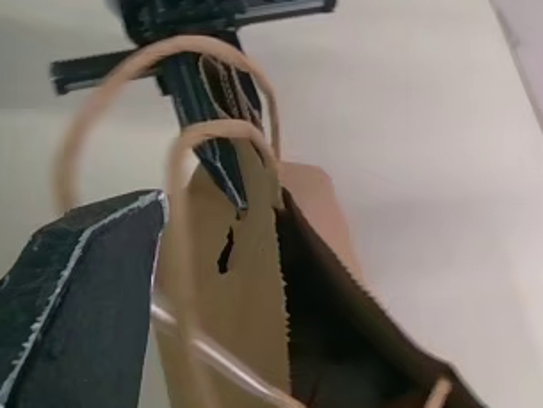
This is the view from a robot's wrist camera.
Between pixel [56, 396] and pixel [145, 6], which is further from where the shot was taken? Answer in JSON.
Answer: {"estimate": "pixel [145, 6]"}
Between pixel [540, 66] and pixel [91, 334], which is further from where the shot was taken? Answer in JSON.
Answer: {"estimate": "pixel [540, 66]"}
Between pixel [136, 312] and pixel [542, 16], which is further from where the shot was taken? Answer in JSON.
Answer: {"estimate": "pixel [542, 16]"}
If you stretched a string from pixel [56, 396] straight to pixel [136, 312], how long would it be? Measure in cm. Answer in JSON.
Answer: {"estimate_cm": 2.4}
